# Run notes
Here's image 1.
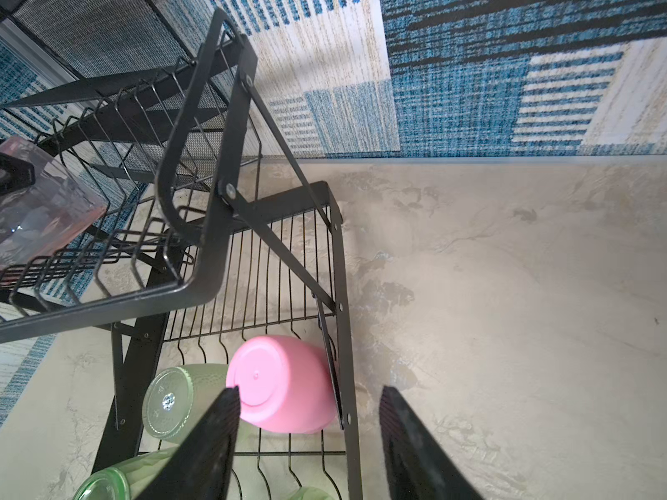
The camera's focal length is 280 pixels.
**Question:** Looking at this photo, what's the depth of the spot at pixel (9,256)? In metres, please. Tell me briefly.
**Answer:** Depth: 0.21 m.

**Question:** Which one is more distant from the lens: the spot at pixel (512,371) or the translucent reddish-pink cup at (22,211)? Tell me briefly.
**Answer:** That would be the spot at pixel (512,371).

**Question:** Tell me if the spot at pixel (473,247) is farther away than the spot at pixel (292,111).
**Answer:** No.

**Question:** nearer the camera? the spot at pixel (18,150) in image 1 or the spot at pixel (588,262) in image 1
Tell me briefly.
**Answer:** The spot at pixel (18,150) in image 1.

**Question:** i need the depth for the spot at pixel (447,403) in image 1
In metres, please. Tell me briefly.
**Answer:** Maybe 0.28 m.

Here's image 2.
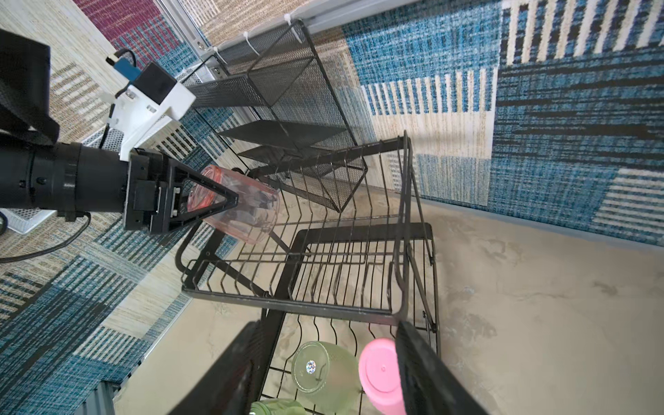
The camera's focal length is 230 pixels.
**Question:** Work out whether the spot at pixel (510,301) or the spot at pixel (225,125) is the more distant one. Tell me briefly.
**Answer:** The spot at pixel (225,125) is more distant.

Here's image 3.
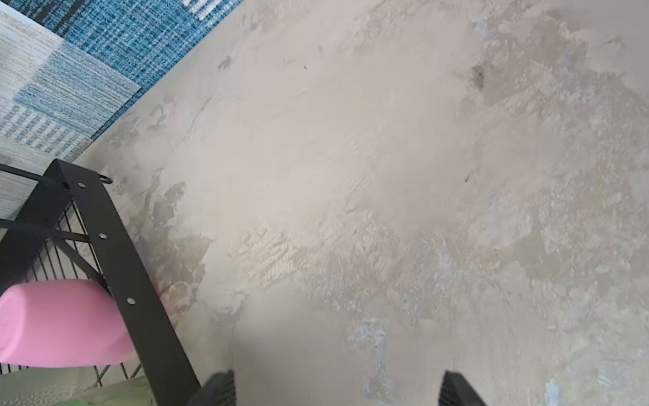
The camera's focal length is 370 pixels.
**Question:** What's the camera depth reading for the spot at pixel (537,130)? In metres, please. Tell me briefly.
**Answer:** It's roughly 0.26 m from the lens.

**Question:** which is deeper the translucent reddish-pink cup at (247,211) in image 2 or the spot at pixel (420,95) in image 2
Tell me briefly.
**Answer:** It would be the spot at pixel (420,95) in image 2.

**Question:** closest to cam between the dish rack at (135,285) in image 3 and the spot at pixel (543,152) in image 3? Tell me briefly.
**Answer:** The nearer one is the spot at pixel (543,152) in image 3.

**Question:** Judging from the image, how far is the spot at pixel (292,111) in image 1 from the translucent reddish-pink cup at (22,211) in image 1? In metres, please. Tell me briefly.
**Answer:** roughly 0.35 m

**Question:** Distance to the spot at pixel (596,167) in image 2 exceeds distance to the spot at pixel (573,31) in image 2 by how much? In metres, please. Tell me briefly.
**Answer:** That's about 0.07 m.

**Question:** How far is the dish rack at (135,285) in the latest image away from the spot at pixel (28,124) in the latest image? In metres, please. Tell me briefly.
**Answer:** Somewhere around 0.37 m.

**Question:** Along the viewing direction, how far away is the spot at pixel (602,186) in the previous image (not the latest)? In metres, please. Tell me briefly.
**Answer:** I'd say 0.33 m.

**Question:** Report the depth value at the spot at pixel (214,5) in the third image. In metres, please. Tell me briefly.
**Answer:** That's 0.51 m.

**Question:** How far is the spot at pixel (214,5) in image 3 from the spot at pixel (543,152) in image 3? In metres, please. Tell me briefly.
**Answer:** Close to 0.46 m.

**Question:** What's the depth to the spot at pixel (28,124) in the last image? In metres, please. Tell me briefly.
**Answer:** Depth: 0.57 m.

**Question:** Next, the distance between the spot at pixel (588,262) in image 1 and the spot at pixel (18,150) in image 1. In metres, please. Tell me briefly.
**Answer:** Just about 0.52 m.

